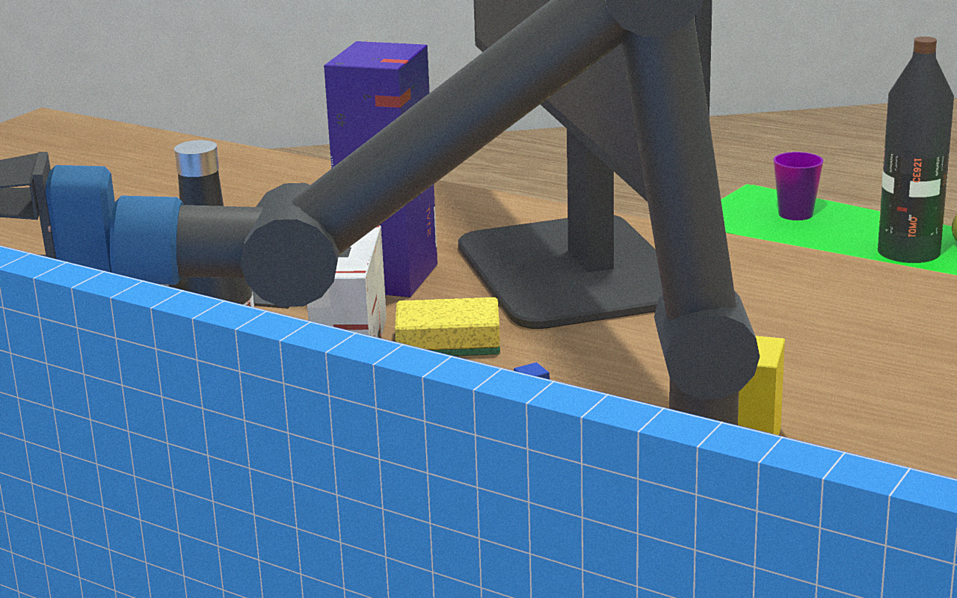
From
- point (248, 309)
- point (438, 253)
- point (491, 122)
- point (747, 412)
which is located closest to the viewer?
point (248, 309)

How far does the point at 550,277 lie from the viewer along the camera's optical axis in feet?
4.94

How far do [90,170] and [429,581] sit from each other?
0.46m

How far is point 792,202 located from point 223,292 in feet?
4.80

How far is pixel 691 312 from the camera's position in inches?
41.14

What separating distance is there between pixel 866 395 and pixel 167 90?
10.268ft

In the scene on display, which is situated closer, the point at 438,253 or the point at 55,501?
the point at 55,501

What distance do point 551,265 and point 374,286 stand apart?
0.714ft

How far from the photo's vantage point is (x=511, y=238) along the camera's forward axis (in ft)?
5.23

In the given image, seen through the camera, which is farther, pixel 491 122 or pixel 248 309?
pixel 491 122

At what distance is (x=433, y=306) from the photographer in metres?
1.41

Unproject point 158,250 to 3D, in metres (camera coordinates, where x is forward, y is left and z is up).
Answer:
(1.019, 0.195, 0.030)

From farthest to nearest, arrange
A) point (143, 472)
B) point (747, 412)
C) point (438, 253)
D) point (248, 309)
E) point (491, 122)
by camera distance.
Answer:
point (438, 253) > point (747, 412) > point (491, 122) > point (143, 472) > point (248, 309)

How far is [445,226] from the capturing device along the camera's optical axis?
165.6cm

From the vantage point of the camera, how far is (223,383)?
66.7 cm

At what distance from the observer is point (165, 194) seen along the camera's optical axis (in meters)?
1.77

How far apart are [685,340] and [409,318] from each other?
15.67 inches

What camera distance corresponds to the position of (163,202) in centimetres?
103.2

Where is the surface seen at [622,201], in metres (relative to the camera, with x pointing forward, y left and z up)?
(3.843, -0.331, 0.224)

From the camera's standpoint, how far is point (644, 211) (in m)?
3.78

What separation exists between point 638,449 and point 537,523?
0.190 feet

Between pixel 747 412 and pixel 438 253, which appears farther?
pixel 438 253

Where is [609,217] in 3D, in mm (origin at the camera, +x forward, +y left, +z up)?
(1498, -118, 73)
